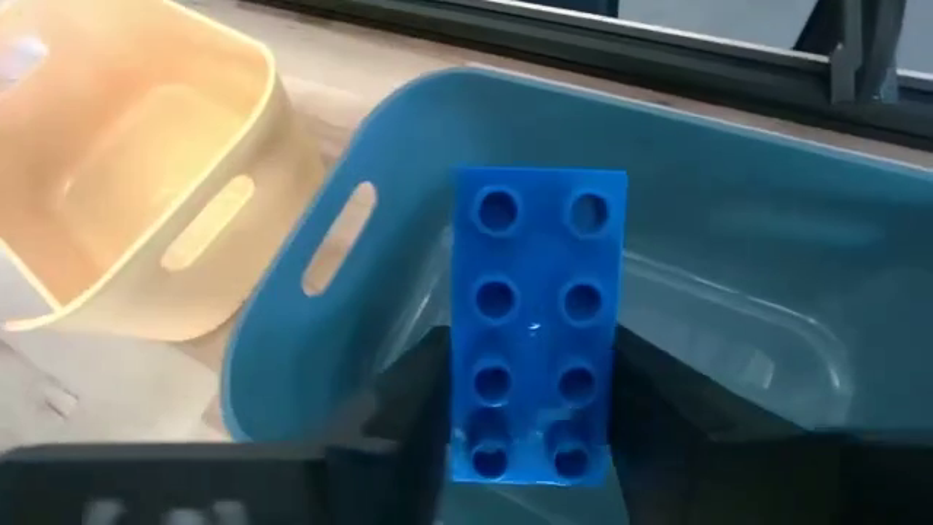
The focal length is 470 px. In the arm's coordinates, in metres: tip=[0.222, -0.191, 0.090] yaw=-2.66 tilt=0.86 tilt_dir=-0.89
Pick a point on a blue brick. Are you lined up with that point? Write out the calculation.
Blue brick: pixel (540, 218)
Spot straight below the gripper: (518, 342)
Error right in the picture ≈ 0.009 m
Error up in the picture ≈ 0.012 m
Picture right, in the arm's axes = (cos(yaw), sin(yaw)) = (cos(-2.66), sin(-2.66)) = (-0.886, -0.463)
Picture up, in the arm's axes = (-sin(yaw), cos(yaw)) = (0.463, -0.886)
Move = error right · picture right + error up · picture up = 0.009 · (-0.886, -0.463) + 0.012 · (0.463, -0.886) = (-0.002, -0.015) m
Target = tip + move = (0.222, -0.191) + (-0.002, -0.015) = (0.220, -0.206) m
Distance to move = √((-0.002)² + (-0.015)²) = 0.015 m
Lined up (within 0.02 m)? 0.015 < 0.02, so yes
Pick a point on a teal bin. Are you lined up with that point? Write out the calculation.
Teal bin: pixel (779, 285)
Spot straight below the gripper: (518, 342)
Error right in the picture ≈ 0.090 m
Error up in the picture ≈ 0.041 m
Picture right, in the arm's axes = (cos(yaw), sin(yaw)) = (cos(-2.66), sin(-2.66)) = (-0.886, -0.463)
Picture up, in the arm's axes = (-sin(yaw), cos(yaw)) = (0.463, -0.886)
Move = error right · picture right + error up · picture up = 0.090 · (-0.886, -0.463) + 0.041 · (0.463, -0.886) = (-0.061, -0.078) m
Target = tip + move = (0.222, -0.191) + (-0.061, -0.078) = (0.161, -0.269) m
Distance to move = √((-0.061)² + (-0.078)²) = 0.099 m
Lined up (within 0.02 m)? 0.099 ≥ 0.02, so no
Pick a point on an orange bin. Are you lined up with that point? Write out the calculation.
Orange bin: pixel (164, 172)
Spot straight below the gripper: (518, 342)
Error right in the picture ≈ -0.232 m
Error up in the picture ≈ 0.152 m
Picture right, in the arm's axes = (cos(yaw), sin(yaw)) = (cos(-2.66), sin(-2.66)) = (-0.886, -0.463)
Picture up, in the arm's axes = (-sin(yaw), cos(yaw)) = (0.463, -0.886)
Move = error right · picture right + error up · picture up = -0.232 · (-0.886, -0.463) + 0.152 · (0.463, -0.886) = (0.276, -0.027) m
Target = tip + move = (0.222, -0.191) + (0.276, -0.027) = (0.498, -0.218) m
Distance to move = √(0.276² + (-0.027)²) = 0.277 m
Lined up (within 0.02 m)? 0.277 ≥ 0.02, so no
